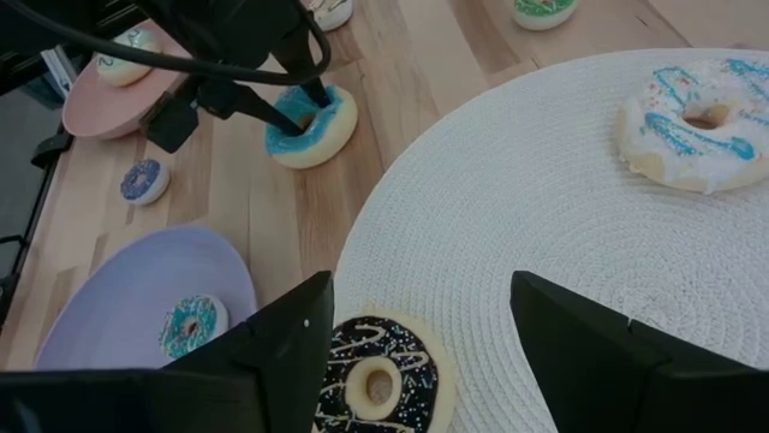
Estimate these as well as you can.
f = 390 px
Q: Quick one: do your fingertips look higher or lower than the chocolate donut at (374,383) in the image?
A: higher
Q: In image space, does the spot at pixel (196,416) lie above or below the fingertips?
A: below
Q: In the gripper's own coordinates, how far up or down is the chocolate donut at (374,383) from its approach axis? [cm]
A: down: 9.9
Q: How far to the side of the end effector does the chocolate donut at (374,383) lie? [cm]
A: left: 1.7
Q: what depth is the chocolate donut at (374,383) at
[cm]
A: 21.1
